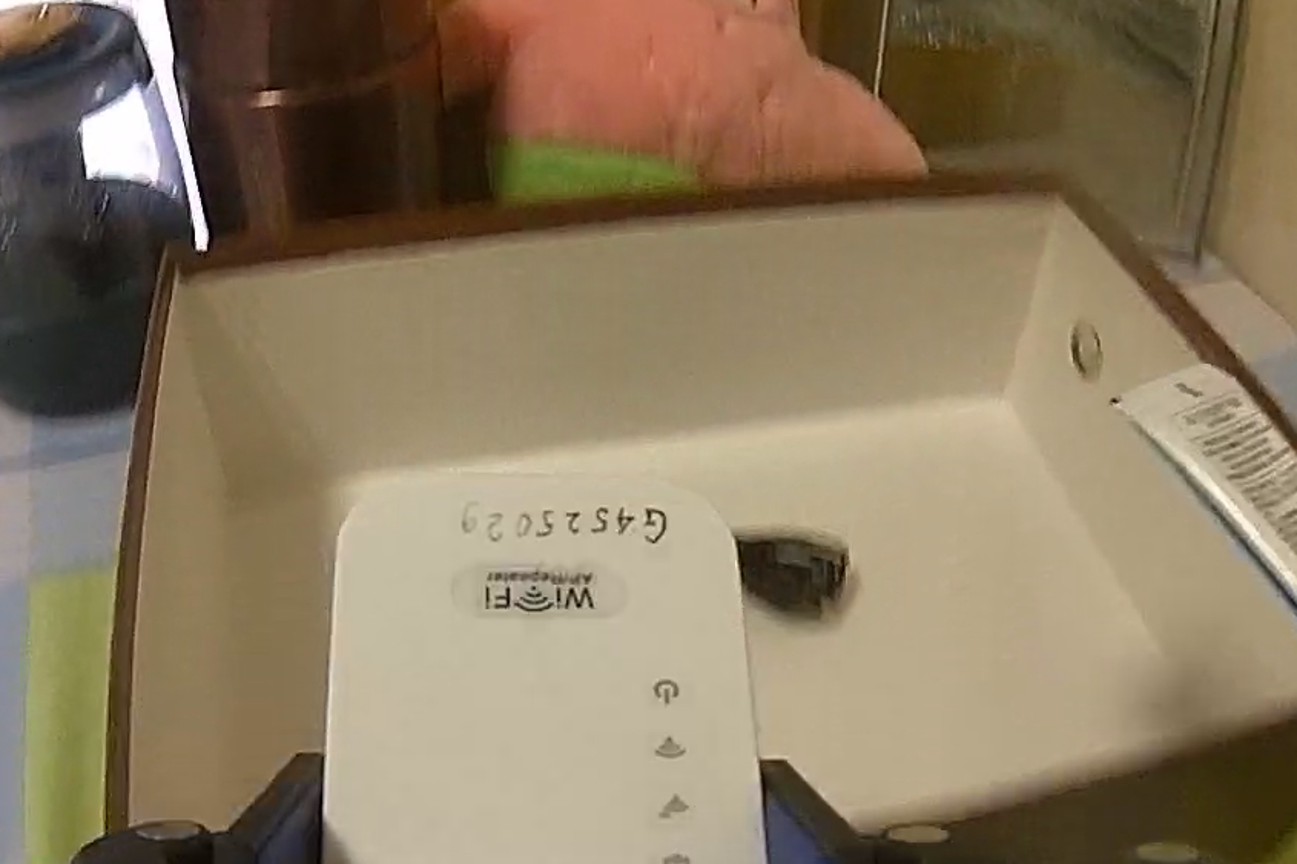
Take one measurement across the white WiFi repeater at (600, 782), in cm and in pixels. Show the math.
Actual size ≈ 5.4 cm
Edges: (326, 777), (760, 786)
Size in the image = sqrt((760 - 326)^2 + (786 - 777)^2) = 434 px
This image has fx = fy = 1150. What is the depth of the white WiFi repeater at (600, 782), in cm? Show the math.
Distance = focal length * actual size / size in the image = 1150 * 5.4 / 434 = 14.3 cm
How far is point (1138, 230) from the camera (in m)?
0.558
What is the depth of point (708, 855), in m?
0.134
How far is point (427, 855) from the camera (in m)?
0.133
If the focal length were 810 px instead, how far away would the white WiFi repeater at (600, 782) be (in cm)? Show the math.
Distance = focal length * actual size / size in the image = 810 * 5.4 / 434 = 10.1 cm
